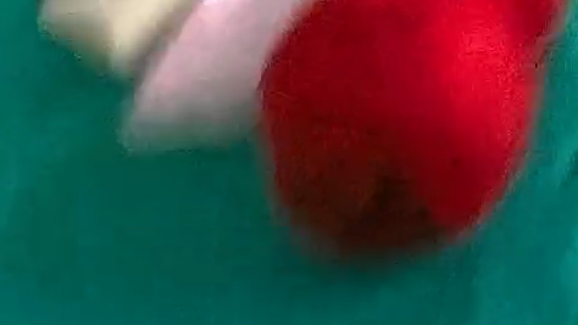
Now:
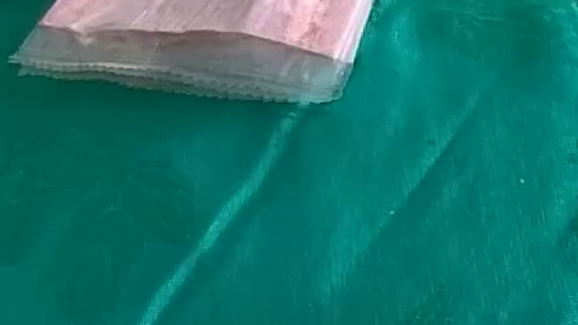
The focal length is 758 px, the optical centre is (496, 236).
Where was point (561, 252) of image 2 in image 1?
[567, 194]
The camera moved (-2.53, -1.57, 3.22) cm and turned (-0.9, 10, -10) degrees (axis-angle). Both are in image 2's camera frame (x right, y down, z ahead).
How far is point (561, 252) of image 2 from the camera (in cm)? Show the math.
Match in image 1: (567, 194)
Lens distortion: small
Without the rotation = (567, 194) rotated by (0.9, -10, 10) degrees = (442, 184)
Disparity in x = 442 - 561 = -119 px
Pixels from centre = 442 - 496 = -54 px
Depth = (focal length · move right - pixels from centre · move ahead) / disparity = (758 · (-2.53) - (-54) · 3.22) / (-119) = (-1917.74 - (-173.88)) / (-119) = -1743.86 / (-119) = 14.7 cm
